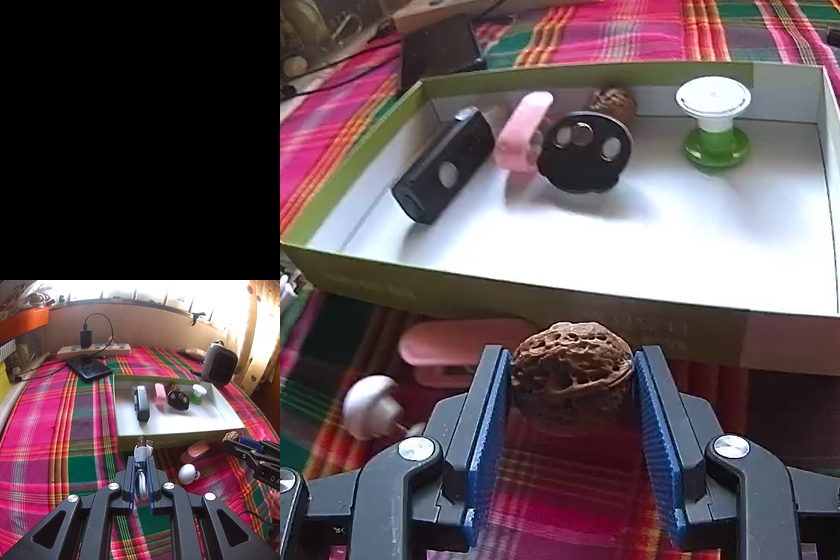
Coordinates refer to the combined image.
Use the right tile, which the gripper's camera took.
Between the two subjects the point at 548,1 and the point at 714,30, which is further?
the point at 548,1

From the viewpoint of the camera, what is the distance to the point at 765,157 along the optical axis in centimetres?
20.2

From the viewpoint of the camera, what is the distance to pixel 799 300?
0.154m

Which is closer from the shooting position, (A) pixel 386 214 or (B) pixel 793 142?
(B) pixel 793 142

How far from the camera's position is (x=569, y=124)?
0.216m

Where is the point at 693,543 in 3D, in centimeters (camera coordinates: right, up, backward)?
(2.2, -4.5, -6.8)

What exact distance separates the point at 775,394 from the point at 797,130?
14.4 cm

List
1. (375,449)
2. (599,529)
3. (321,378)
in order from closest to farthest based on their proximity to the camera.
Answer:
(599,529) → (375,449) → (321,378)

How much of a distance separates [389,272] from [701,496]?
136mm

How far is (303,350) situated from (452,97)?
0.175m

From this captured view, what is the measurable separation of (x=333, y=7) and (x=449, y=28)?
245 millimetres

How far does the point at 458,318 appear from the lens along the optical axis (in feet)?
0.588

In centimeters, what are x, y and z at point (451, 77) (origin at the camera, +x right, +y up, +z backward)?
(-6.7, 12.3, -26.2)

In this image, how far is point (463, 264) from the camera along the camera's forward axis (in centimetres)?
20.6

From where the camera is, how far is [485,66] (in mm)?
336

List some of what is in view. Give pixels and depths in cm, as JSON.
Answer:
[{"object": "green-and-white spool", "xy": [715, 130], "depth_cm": 19.6}, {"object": "pink clip", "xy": [522, 139], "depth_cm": 22.1}, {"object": "round black disc", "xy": [585, 152], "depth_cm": 21.0}, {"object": "open shallow box", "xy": [797, 328], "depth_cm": 12.0}, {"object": "black rectangular gadget", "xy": [443, 174], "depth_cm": 22.5}, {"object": "brown walnut", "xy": [571, 374], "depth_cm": 11.0}]

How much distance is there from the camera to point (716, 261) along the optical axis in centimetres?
17.4

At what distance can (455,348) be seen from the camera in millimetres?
154
